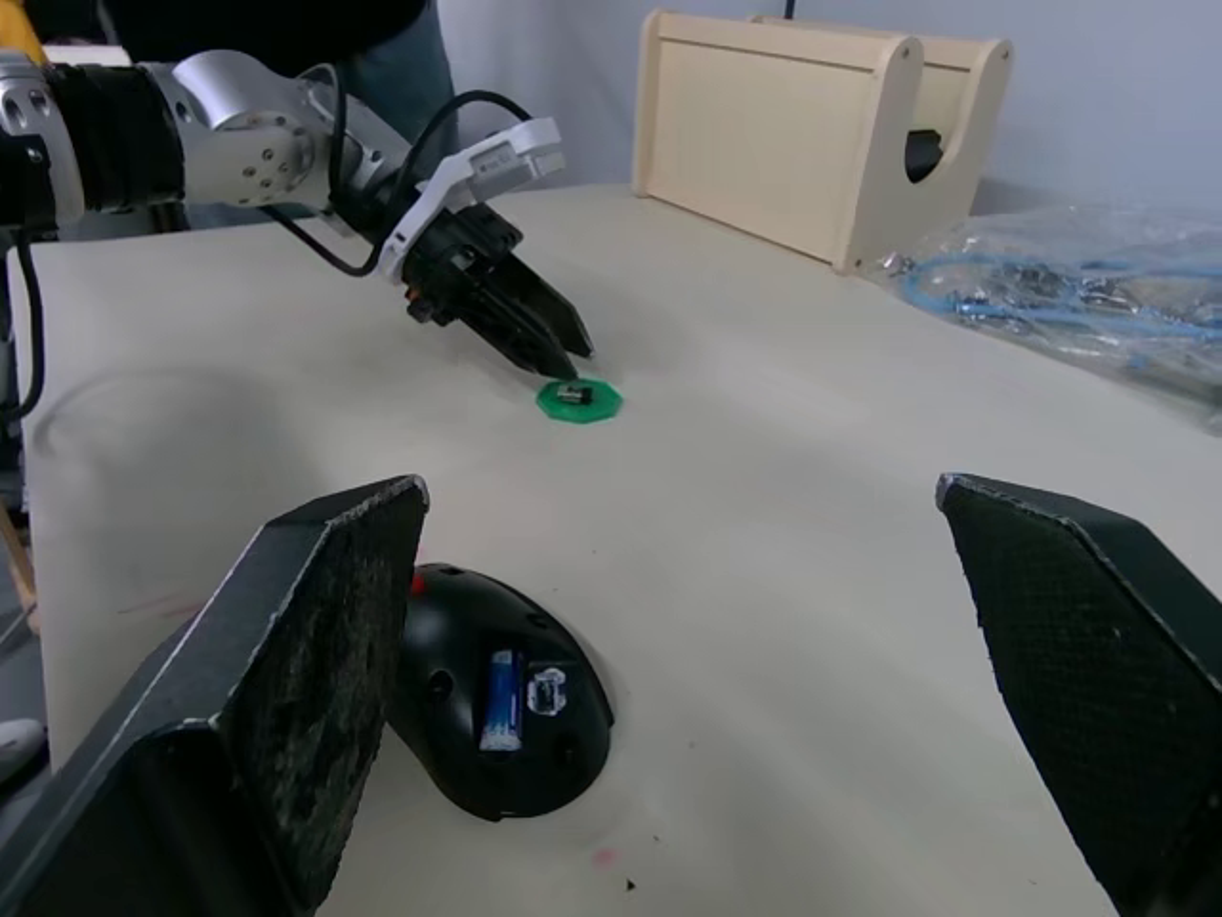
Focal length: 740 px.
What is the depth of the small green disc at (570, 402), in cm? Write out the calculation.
Physical size: about 4.6 cm
Opposite edges: (537, 402), (621, 402)
Size in pixels = 621 - 537 = 84 px
Distance from the camera = focal length * physical size / size in pixels = 740 * 4.6 / 84 = 40.5 cm
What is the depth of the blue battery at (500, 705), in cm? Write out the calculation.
Physical size: about 3.1 cm
Opposite edges: (500, 650), (500, 751)
Size in pixels = 751 - 650 = 101 px
Distance from the camera = focal length * physical size / size in pixels = 740 * 3.1 / 101 = 22.7 cm
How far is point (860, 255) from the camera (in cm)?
62.4
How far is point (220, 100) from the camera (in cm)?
33.5
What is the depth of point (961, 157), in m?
0.649
